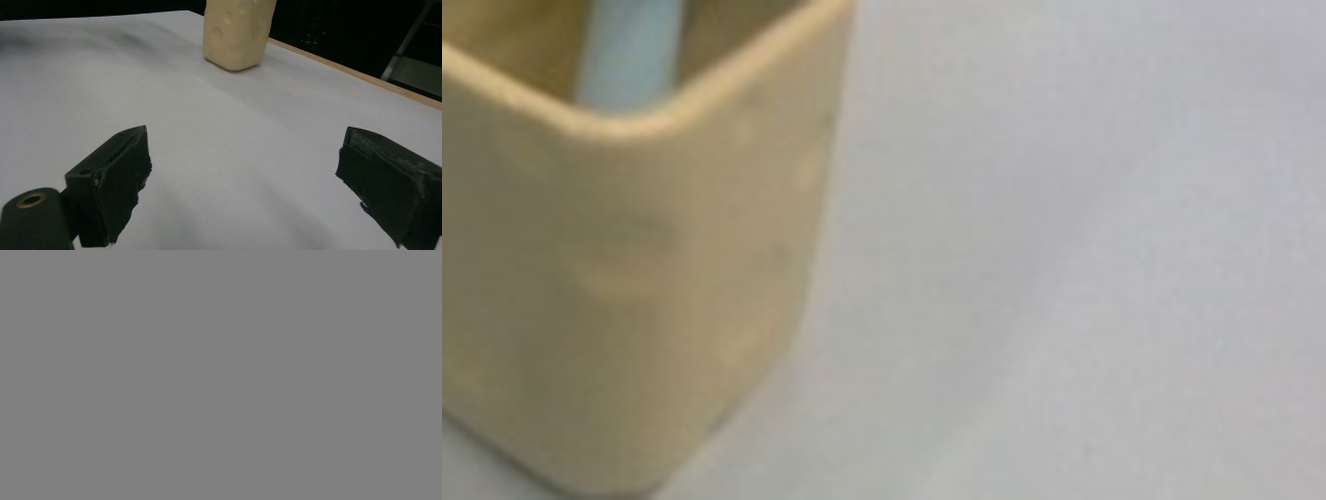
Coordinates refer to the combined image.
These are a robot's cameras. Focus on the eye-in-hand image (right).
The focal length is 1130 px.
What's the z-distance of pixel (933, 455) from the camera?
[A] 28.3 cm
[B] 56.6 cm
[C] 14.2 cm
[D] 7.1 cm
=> A
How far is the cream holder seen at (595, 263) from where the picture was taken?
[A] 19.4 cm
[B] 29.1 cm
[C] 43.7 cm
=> A
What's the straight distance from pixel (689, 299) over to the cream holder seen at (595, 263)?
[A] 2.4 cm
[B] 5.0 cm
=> A
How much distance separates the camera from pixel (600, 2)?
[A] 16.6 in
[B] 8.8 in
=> B
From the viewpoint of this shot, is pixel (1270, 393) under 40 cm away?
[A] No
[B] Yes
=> B
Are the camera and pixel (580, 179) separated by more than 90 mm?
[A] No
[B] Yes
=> B
